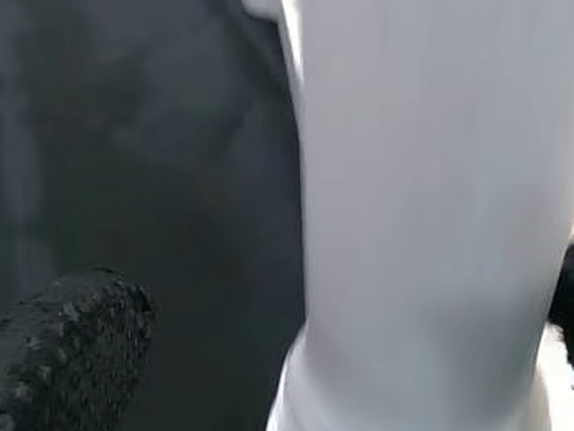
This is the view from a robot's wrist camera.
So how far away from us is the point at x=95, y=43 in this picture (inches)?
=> Estimated at 16.3 in.
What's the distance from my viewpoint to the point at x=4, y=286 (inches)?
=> 9.8 in.
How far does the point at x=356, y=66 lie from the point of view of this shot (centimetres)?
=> The camera is 7.1 cm from the point at x=356, y=66.
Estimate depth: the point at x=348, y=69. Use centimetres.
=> Approximately 7.2 cm.
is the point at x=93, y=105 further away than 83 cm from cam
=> Nope.
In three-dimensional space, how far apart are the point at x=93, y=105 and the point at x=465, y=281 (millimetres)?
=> It's about 308 mm.
